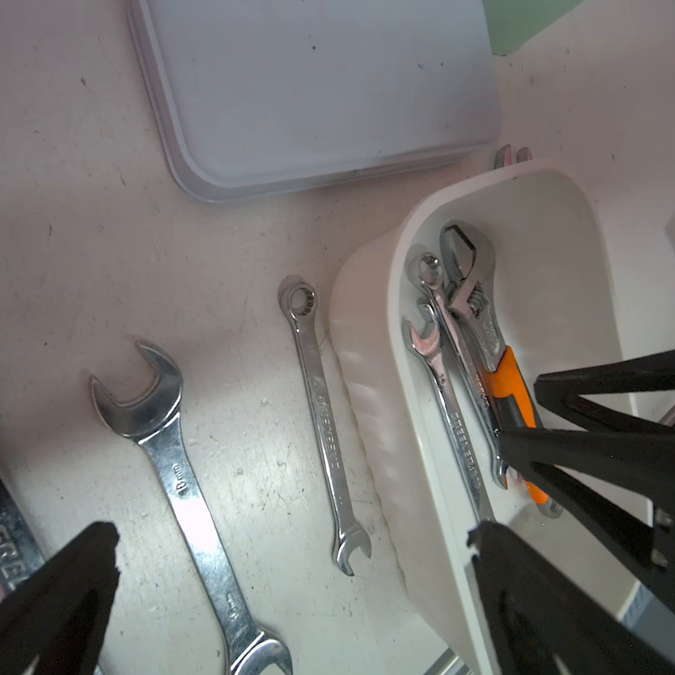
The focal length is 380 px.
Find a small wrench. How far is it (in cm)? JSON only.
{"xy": [351, 538], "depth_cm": 20.5}
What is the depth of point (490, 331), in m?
0.255
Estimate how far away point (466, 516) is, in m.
0.248
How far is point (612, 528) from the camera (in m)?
0.155
